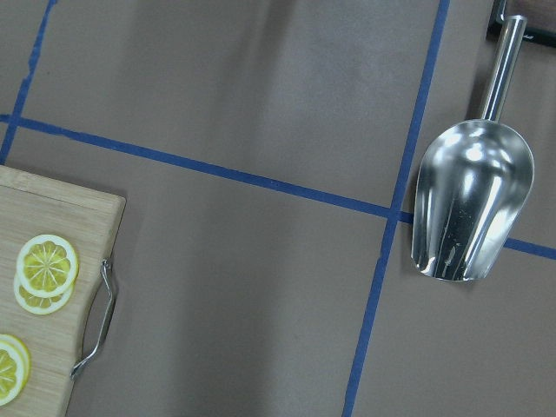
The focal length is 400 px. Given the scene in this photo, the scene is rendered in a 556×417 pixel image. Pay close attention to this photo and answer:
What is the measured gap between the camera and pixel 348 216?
39.0 centimetres

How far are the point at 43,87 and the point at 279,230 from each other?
288mm

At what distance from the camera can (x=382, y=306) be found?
1.252 feet

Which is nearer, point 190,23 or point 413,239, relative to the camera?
point 413,239

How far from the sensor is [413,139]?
39.4 centimetres

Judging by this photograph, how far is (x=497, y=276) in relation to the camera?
379mm

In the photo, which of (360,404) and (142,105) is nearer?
(360,404)

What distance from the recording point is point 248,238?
0.393 m

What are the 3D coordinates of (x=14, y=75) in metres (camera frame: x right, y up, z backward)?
(-0.277, 0.139, -0.419)

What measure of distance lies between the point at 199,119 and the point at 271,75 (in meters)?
0.085

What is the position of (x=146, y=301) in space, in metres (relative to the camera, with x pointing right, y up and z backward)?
(-0.129, -0.092, -0.392)

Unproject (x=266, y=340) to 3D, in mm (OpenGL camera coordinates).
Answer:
(-12, -128, -384)

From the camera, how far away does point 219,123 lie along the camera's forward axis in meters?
0.404

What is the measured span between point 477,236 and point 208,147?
263 mm

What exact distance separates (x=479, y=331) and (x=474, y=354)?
0.021 meters

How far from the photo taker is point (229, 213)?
1.298 feet

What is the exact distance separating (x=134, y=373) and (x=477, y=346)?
1.070 feet

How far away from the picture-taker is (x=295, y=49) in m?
0.407

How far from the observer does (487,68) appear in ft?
1.302

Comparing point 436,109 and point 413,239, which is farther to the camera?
point 436,109

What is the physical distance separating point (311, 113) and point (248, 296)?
0.627 feet
